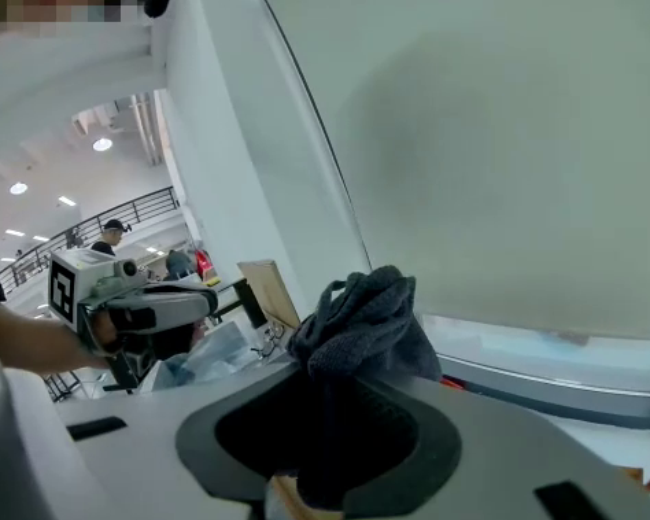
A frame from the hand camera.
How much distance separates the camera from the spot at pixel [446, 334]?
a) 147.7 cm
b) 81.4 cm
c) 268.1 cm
b) 81.4 cm
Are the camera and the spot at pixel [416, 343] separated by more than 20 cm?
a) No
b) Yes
a) No
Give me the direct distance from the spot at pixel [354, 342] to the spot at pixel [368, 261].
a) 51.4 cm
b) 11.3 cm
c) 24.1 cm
a) 51.4 cm
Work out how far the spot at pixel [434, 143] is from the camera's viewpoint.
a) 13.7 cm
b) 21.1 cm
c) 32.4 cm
c) 32.4 cm
